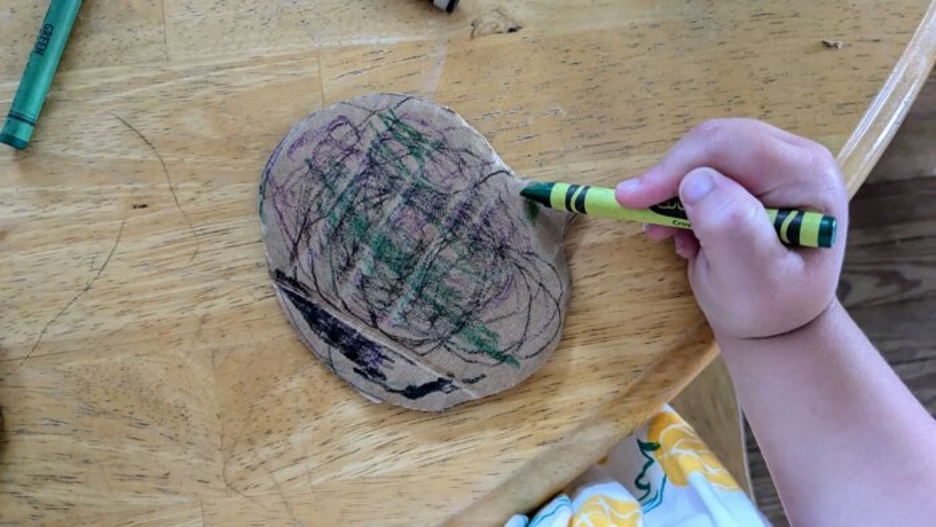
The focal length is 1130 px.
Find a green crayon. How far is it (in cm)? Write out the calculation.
Pixel: (675, 213)
Edges: (520, 191), (833, 232)
Span in the image = sqrt((833 - 520)^2 + (232 - 191)^2) = 316 px
Real span: about 9.0 cm
Distance = focal length * real span / span in the image = 1130 * 9.0 / 316 = 32.2 cm
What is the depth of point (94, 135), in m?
0.355
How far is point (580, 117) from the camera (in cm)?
35.2
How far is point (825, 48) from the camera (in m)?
0.351
